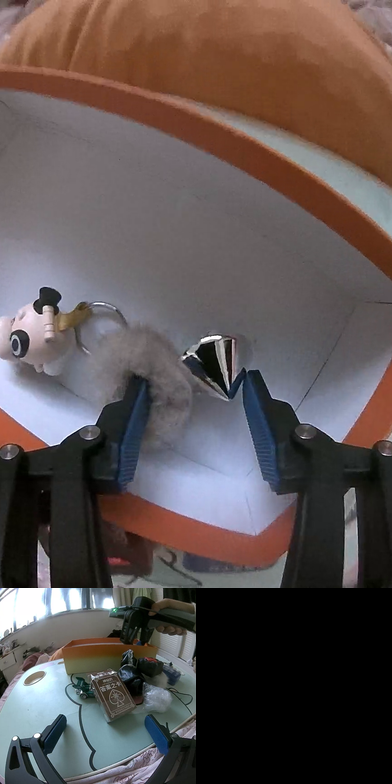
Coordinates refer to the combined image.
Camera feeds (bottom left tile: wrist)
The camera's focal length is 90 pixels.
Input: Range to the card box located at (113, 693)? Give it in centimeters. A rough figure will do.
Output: 11
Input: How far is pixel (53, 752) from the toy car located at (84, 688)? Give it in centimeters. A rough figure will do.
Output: 10
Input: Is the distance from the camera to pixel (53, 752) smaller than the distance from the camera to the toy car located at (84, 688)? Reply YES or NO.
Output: YES
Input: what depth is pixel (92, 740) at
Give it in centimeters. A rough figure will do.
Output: 9
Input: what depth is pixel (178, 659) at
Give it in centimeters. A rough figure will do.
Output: 70
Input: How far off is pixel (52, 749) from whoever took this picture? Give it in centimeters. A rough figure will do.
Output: 7
